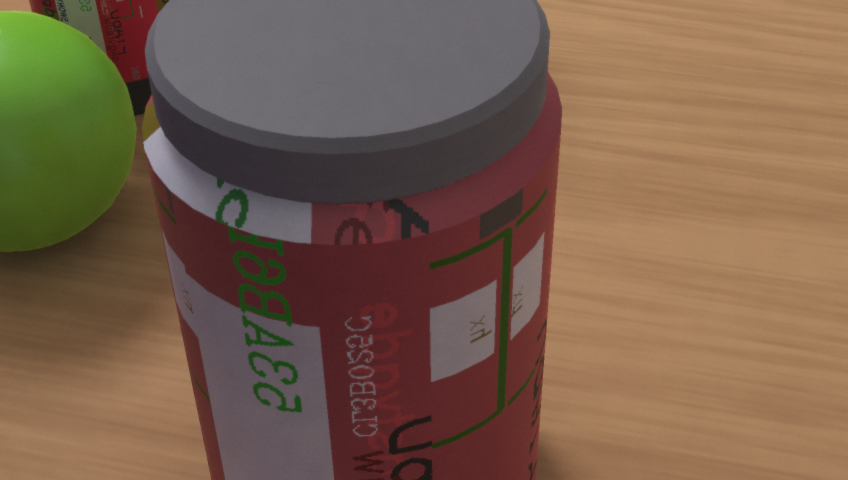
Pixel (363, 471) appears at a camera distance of 267 mm.
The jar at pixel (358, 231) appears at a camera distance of 224 mm.
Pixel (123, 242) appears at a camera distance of 408 mm.
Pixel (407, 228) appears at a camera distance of 225 mm.
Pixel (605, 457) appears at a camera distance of 338 mm.
